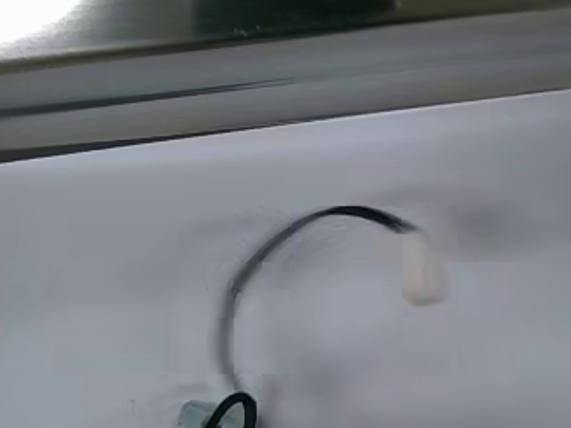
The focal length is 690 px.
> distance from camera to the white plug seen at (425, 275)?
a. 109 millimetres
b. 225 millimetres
a. 109 millimetres
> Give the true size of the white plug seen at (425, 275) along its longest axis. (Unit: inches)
0.5 inches
